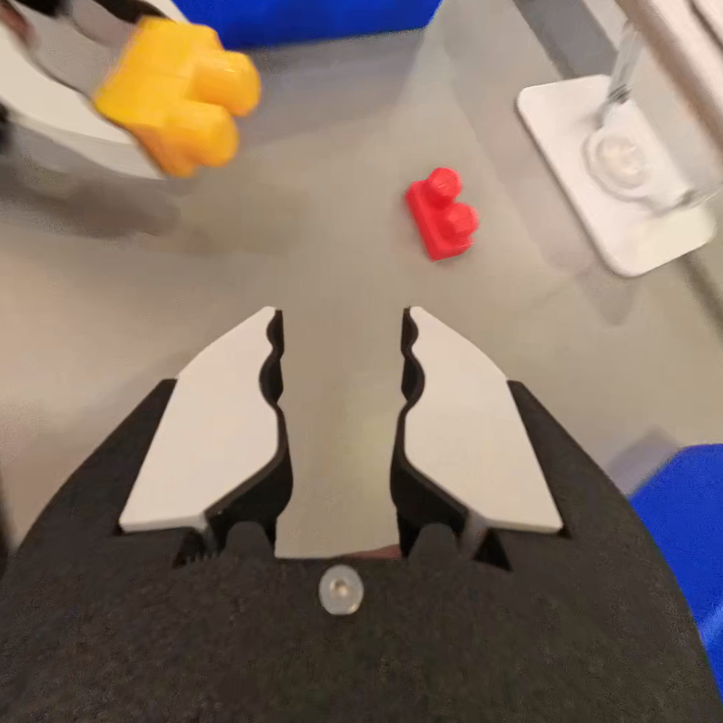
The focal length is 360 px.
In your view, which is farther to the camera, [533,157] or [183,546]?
[533,157]

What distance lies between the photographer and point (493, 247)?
0.32m

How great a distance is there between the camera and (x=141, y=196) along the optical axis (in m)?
0.24

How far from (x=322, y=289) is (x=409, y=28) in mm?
308

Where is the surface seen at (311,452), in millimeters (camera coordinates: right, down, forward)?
(-33, 58, 238)

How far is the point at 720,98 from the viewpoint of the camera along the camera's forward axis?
8.94 inches

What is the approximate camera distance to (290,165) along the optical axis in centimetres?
27.8

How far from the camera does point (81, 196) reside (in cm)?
22.6

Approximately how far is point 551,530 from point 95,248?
27.7cm

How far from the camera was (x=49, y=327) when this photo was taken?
20.6 cm

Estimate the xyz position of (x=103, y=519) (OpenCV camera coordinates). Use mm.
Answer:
(-44, 26, 61)

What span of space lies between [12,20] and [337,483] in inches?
11.74

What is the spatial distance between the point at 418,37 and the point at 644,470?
455mm

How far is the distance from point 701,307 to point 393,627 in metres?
0.48

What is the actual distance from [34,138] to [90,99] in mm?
62

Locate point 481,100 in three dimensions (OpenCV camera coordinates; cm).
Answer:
(12.1, -26.6, 35.7)

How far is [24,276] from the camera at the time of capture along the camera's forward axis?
20.7cm

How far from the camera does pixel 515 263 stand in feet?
1.06

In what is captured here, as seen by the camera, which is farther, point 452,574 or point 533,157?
point 533,157

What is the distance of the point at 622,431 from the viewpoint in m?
0.32
